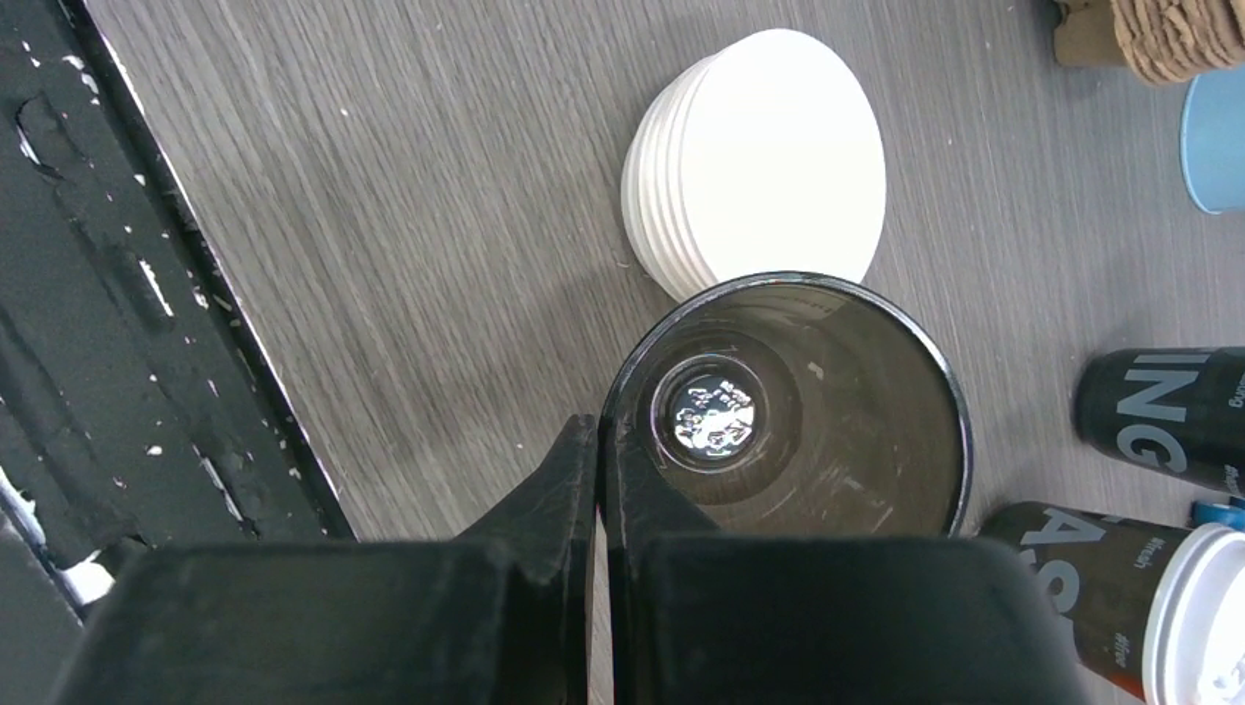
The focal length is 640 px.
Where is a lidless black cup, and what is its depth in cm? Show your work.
Pixel: (1160, 397)
Opposite edges: (1159, 350), (1159, 472)
Size in the image = 472 - 350 = 122 px
Actual size ~ 6.6 cm
Depth = focal length * actual size / size in the image = 640 * 6.6 / 122 = 34.6 cm
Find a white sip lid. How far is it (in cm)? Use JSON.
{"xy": [1195, 630], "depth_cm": 24.9}
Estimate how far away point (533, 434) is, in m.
0.218
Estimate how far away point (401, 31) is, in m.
0.186
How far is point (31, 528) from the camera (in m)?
0.156
